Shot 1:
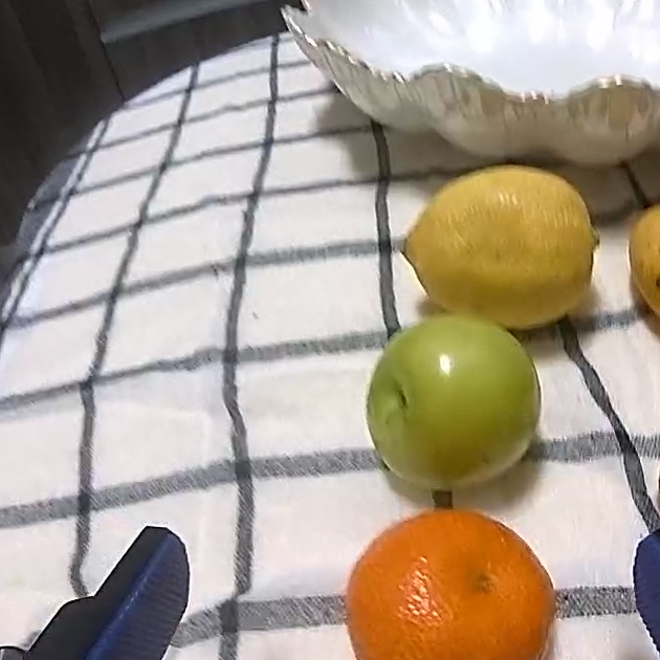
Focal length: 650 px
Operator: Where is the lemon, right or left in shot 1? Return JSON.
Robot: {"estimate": "right"}
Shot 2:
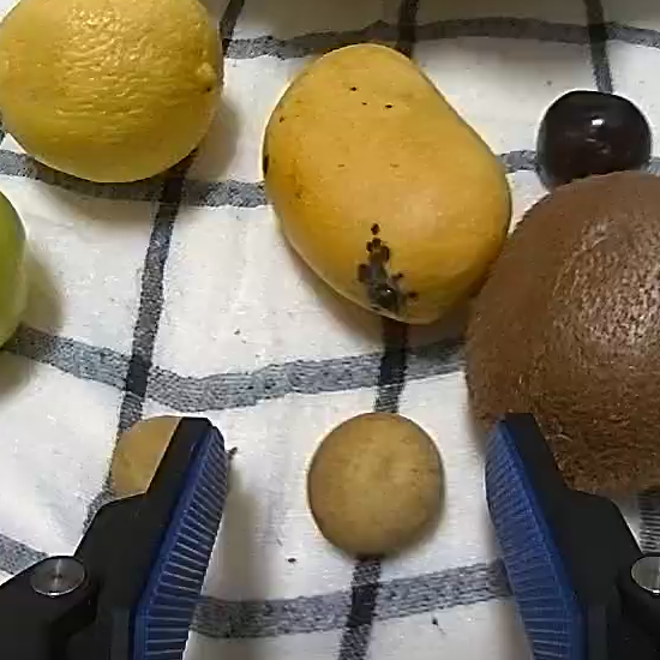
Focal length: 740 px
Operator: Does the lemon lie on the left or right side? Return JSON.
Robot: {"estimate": "left"}
